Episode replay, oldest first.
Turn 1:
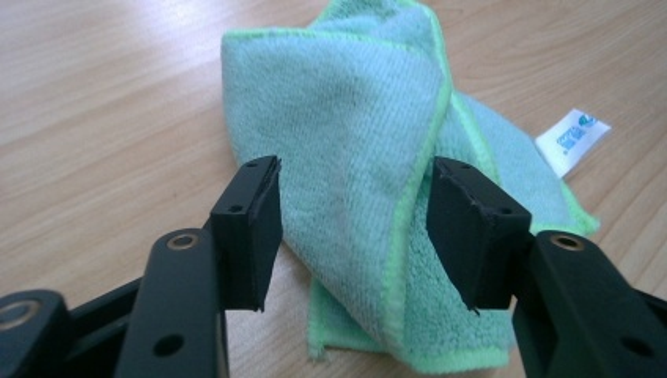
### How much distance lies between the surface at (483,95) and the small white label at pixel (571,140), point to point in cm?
6 cm or so.

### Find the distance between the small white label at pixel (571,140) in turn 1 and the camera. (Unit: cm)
Its depth is about 17 cm.

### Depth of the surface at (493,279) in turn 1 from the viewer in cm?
Approximately 8 cm.

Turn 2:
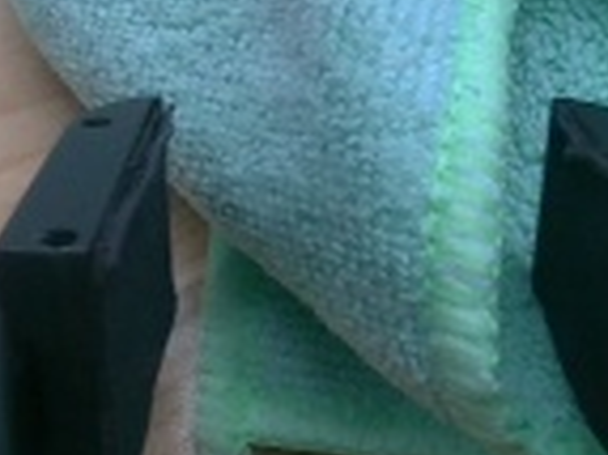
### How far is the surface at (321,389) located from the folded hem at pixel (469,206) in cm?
It comes to 4 cm.

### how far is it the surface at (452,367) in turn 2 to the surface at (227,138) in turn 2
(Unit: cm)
My estimate is 3 cm.

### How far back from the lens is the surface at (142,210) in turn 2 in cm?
Approximately 9 cm.

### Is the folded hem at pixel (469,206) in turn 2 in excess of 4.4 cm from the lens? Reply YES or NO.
YES

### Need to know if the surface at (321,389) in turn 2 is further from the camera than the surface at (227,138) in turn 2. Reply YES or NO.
YES

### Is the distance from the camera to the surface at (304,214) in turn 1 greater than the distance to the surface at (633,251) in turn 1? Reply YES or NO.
NO

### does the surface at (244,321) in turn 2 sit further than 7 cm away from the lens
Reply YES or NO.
YES

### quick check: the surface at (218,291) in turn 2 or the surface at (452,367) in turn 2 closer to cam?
Going with the surface at (452,367) in turn 2.

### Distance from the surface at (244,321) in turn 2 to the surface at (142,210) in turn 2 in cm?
Approximately 4 cm.

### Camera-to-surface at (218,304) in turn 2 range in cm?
Approximately 12 cm.

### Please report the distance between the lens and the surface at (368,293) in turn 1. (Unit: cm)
Looks like 11 cm.

